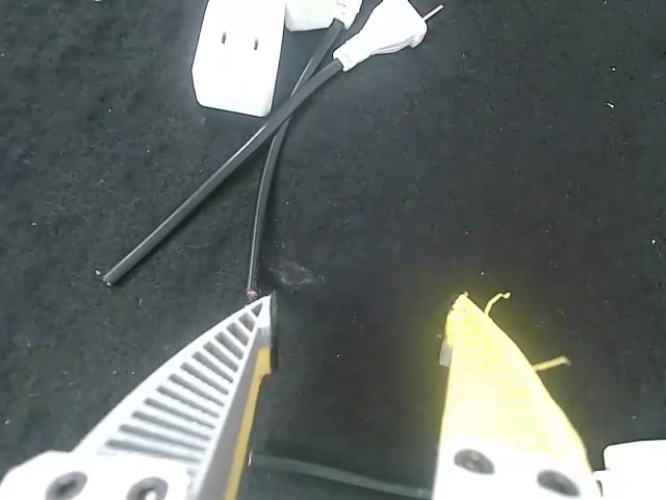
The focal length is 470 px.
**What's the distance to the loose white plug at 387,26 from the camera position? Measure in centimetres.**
20.2

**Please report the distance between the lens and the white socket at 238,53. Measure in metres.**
0.170

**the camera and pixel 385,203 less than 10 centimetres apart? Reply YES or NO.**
NO

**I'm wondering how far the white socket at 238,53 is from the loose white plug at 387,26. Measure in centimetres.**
7.0

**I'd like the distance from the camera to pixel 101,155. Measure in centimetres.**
17.9

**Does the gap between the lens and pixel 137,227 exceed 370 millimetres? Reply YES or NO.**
NO

